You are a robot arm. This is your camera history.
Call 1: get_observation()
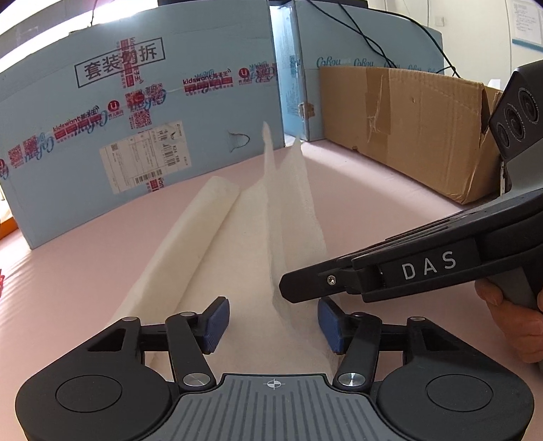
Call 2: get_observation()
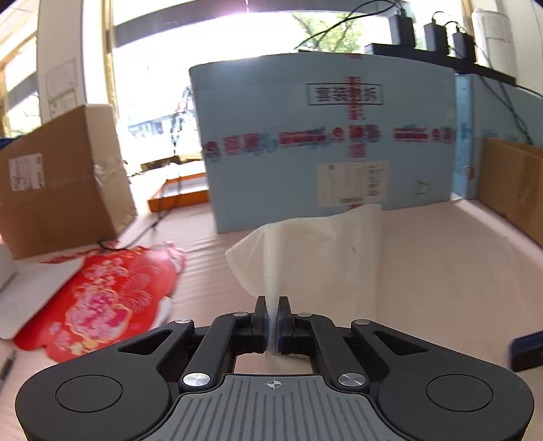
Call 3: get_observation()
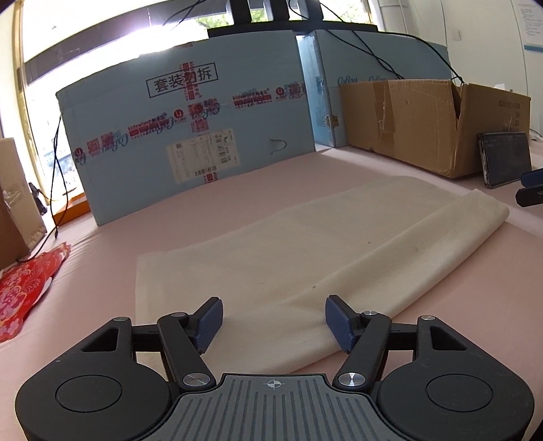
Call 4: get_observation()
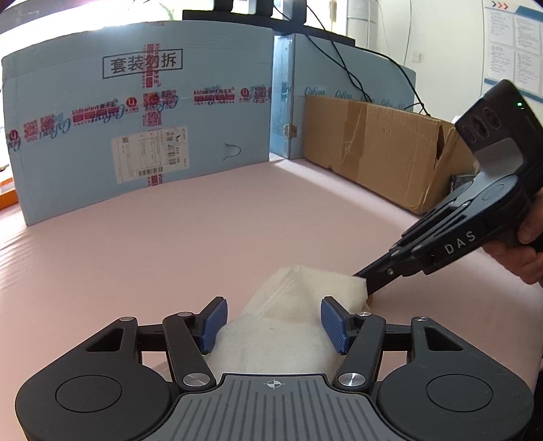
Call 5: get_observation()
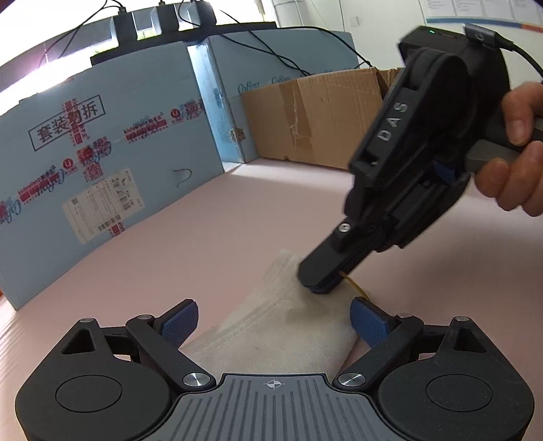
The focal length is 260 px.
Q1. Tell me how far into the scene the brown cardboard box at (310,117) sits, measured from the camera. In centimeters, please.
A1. 36.1 cm

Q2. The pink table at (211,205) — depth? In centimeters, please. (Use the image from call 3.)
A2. 38.5 cm

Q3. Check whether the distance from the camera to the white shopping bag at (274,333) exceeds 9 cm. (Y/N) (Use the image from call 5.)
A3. Y

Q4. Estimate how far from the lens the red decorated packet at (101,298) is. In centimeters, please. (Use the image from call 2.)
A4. 29.4 cm

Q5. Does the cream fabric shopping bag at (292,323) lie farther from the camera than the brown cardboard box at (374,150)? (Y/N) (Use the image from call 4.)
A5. N

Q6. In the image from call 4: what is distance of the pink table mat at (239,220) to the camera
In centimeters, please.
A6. 31.3 cm

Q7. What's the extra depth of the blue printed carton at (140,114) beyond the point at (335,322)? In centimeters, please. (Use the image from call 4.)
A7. 23.9 cm

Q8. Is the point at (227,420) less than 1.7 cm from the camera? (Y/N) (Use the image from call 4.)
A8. N

